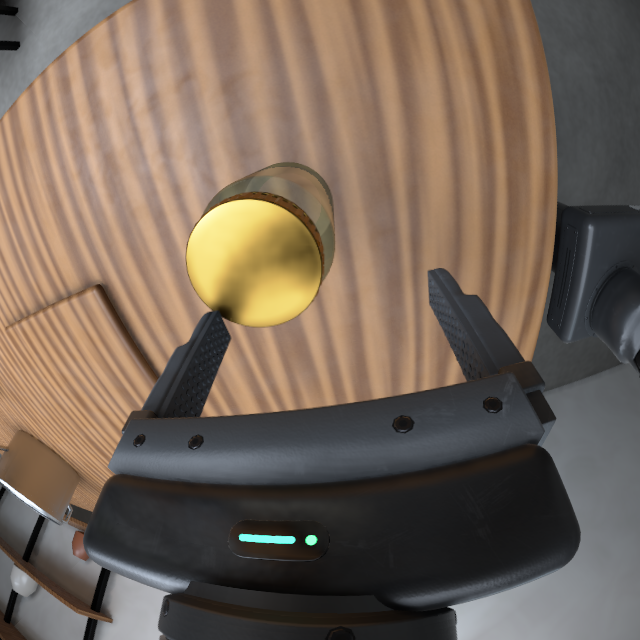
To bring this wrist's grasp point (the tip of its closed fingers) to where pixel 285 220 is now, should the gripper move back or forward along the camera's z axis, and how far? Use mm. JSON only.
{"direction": "back", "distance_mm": 22}

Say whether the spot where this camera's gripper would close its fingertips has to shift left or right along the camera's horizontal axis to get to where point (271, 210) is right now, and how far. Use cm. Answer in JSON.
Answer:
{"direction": "left", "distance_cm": 2.3}

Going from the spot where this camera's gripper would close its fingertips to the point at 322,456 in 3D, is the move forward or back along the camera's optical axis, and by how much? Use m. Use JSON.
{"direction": "back", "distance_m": 0.097}

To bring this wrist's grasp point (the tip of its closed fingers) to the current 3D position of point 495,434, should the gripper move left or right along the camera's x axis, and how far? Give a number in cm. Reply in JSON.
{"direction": "right", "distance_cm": 3.4}

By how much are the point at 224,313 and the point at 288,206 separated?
0.070 meters

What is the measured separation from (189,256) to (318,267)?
2.65 inches

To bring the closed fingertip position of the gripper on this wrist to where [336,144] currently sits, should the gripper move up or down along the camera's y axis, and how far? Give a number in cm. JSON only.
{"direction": "up", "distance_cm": 15.0}

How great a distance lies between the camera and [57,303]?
0.324 m

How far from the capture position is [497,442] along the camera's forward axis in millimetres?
49

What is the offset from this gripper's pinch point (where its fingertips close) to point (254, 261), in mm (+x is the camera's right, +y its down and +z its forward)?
(-34, -22, -10)

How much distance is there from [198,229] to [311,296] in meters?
0.067

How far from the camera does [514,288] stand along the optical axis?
1.016 feet

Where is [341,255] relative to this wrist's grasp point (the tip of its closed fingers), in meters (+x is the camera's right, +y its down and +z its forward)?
(0.021, -0.058, 0.145)

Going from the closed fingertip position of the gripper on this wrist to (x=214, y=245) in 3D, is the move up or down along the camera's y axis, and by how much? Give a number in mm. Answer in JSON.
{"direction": "up", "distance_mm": 30}

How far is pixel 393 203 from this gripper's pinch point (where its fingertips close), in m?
0.168

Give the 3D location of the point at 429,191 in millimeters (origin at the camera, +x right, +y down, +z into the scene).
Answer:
(105, -123, 257)

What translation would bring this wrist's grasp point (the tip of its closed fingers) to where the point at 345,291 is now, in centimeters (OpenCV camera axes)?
(2.6, -2.3, 16.8)

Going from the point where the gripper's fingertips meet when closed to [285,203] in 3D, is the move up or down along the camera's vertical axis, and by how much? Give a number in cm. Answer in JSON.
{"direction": "up", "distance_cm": 4.9}

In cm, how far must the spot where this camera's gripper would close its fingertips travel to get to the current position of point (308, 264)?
2.3

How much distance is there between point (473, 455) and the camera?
0.050 metres
